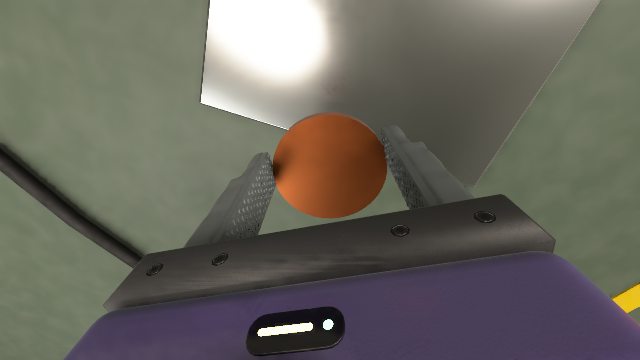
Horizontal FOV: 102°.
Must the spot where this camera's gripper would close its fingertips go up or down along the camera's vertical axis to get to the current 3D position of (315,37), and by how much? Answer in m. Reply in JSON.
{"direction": "up", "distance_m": 0.177}

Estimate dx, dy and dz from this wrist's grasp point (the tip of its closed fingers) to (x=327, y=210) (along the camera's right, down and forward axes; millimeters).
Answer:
(1, 41, 13)

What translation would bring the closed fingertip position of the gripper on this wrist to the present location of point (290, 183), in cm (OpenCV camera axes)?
(-2.6, 2.0, 0.3)

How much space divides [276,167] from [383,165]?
7.4cm

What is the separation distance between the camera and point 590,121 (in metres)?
0.403

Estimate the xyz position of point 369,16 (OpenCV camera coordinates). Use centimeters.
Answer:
(6.5, -21.5, 34.2)

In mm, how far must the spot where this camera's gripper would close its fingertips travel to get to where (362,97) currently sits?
238

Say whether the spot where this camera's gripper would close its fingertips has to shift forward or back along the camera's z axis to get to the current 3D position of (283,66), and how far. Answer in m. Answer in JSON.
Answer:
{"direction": "forward", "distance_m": 0.189}

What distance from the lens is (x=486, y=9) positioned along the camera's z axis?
0.335 metres

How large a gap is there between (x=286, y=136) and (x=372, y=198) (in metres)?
0.077

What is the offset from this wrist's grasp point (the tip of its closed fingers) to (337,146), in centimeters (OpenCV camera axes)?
(0.7, -0.5, -1.2)

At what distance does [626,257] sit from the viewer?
0.524 metres

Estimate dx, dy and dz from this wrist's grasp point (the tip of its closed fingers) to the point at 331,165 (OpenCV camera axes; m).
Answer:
(0.003, 0.007, -0.005)

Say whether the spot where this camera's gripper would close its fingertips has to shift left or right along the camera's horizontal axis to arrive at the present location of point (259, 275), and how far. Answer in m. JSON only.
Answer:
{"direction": "left", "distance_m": 0.020}

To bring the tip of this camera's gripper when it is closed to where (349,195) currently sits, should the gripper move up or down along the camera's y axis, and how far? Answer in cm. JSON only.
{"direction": "down", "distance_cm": 2.9}

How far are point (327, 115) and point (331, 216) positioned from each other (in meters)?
0.078

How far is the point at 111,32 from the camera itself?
0.368 metres

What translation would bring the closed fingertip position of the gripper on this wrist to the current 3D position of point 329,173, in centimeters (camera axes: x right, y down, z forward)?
(0.2, 1.3, -0.2)

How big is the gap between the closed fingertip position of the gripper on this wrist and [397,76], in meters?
0.254

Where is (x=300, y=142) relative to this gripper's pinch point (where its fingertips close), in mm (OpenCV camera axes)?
(-18, -7, -12)
